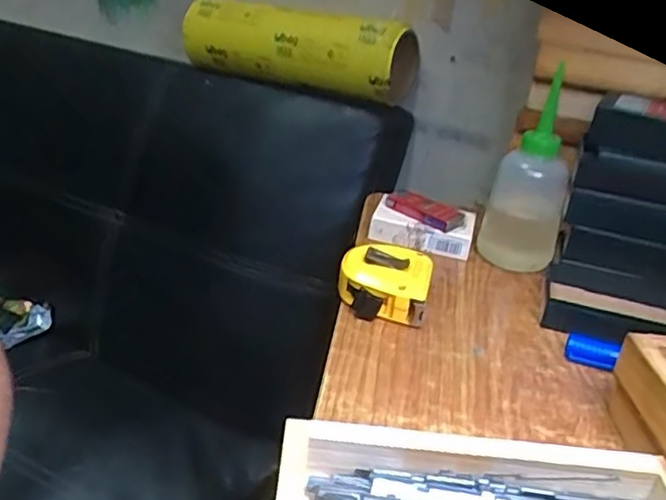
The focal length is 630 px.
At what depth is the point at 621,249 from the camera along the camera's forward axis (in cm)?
50.1

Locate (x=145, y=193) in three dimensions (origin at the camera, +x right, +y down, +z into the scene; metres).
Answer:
(-0.282, -0.085, 0.945)

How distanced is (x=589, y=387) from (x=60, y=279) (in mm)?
853

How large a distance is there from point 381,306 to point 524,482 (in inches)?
6.64

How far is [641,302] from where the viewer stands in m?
0.51

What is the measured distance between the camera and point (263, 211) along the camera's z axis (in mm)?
857

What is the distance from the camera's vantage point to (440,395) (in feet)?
1.28

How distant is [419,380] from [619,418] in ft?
0.39

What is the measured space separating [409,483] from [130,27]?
3.292 feet

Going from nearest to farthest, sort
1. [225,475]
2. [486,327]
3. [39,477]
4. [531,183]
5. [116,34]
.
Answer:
[486,327]
[531,183]
[39,477]
[225,475]
[116,34]

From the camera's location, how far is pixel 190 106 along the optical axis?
899 mm

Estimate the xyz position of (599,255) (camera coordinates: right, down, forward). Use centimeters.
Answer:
(21.3, 0.5, 50.5)

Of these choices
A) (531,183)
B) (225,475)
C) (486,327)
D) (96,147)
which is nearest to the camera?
(486,327)

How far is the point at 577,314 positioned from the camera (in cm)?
46.0

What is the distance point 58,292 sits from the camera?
3.306 ft

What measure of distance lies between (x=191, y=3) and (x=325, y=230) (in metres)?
0.40

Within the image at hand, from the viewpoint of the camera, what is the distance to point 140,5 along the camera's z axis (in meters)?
1.05

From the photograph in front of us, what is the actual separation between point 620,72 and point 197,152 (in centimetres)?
55.7

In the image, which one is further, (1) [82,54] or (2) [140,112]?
(1) [82,54]

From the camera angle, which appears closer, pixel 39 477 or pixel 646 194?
pixel 646 194

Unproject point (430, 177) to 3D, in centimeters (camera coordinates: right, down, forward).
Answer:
(15.7, -11.7, 101.5)

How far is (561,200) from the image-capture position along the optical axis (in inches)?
20.54

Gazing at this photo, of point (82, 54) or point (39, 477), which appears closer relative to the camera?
point (39, 477)
